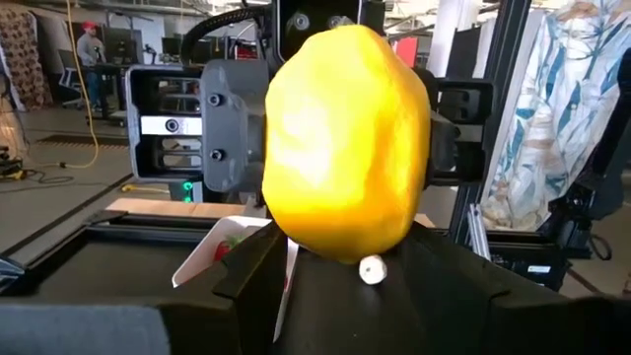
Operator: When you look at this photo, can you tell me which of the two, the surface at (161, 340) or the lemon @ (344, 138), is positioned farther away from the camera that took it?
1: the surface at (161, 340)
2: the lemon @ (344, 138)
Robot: 2
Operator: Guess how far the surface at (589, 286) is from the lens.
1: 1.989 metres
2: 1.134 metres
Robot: 1
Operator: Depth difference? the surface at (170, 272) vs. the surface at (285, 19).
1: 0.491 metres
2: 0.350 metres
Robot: 2
